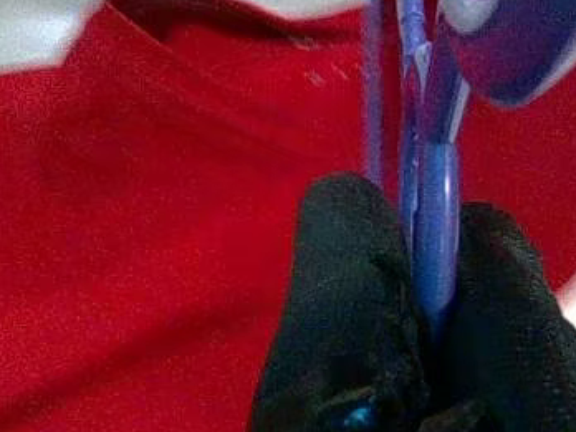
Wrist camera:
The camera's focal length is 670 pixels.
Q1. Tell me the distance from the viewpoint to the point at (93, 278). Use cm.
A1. Looks like 23.2 cm.

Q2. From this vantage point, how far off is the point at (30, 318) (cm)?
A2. The camera is 22.4 cm from the point at (30, 318).

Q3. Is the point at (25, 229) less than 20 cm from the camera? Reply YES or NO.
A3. NO

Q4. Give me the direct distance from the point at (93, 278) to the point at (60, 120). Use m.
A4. Straight line: 0.065 m.

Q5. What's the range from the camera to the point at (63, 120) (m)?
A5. It's about 0.256 m away.

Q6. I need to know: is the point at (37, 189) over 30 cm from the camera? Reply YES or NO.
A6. NO

